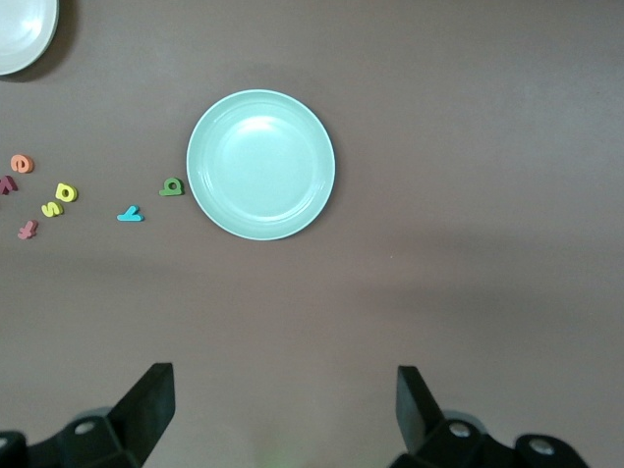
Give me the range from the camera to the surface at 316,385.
61.3 cm

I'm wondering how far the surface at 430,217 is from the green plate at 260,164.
25.1 cm

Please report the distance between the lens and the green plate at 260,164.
52.9 cm

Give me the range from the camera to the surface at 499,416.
61.2 cm

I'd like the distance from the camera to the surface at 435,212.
53.9 cm

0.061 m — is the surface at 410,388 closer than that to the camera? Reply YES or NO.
NO

